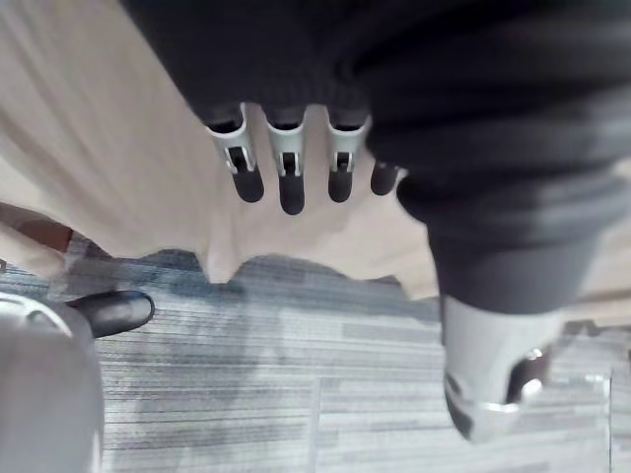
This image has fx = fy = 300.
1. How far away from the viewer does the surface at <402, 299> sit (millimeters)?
Approximately 713 millimeters.
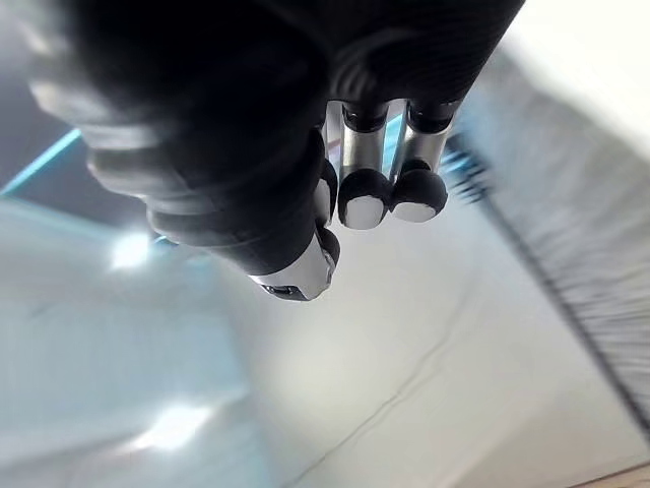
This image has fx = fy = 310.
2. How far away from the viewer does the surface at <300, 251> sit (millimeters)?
Approximately 86 millimeters.
